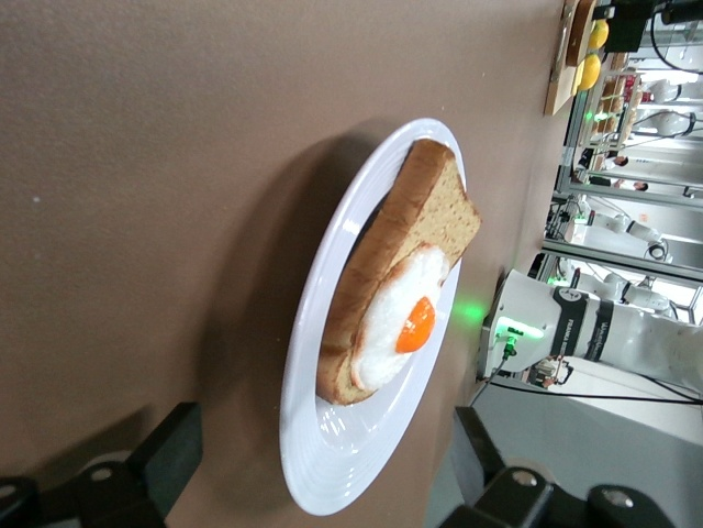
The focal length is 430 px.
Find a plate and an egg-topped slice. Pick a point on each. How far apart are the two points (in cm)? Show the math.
Plate: pixel (335, 446), depth ≈ 22.7 cm
Egg-topped slice: pixel (397, 325), depth ≈ 21.8 cm
Gap across the image ≈ 7.3 cm
Depth gap = 22.7 - 21.8 = 0.9 cm
Total distance = √(gap across the image² + depth gap²) = √(7.3² + 0.9²) = 7.4 cm
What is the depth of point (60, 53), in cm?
9.7
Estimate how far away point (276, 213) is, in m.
0.179
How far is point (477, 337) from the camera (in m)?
0.720
